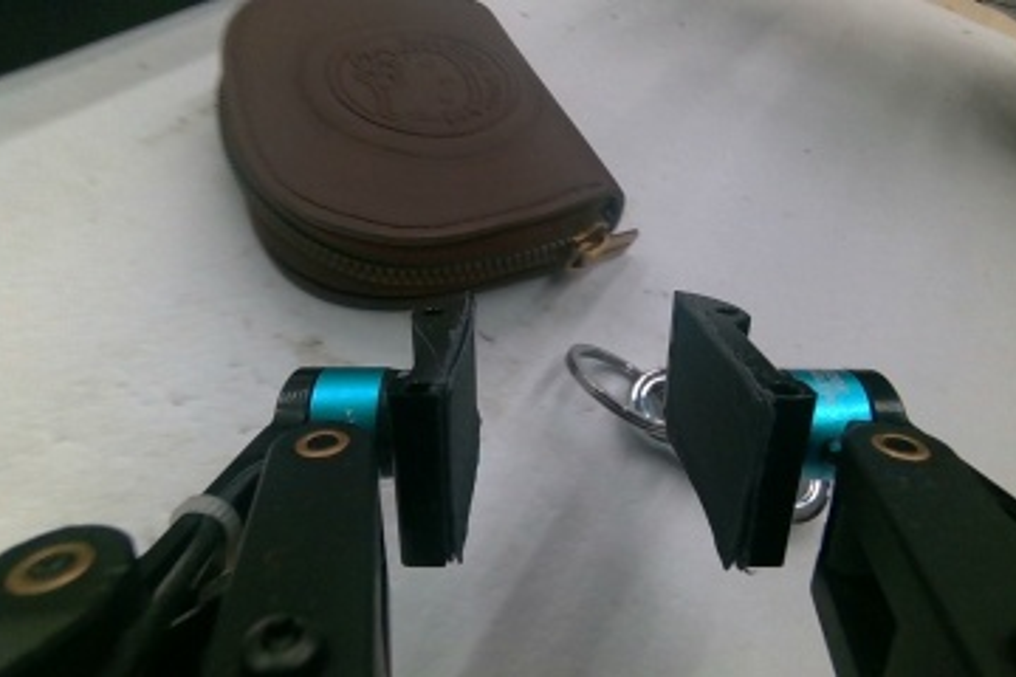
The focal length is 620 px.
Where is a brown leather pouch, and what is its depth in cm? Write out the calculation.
Position in the image: (430, 187)
Edge pixels: (230, 152), (594, 152)
Size in the image = 594 − 230 = 364 px
Real size ≈ 8.7 cm
Depth = focal length × real size ÷ size in the image = 620 × 8.7 ÷ 364 = 14.8 cm
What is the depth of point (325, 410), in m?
0.076
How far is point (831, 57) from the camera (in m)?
0.287
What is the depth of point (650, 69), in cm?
24.7
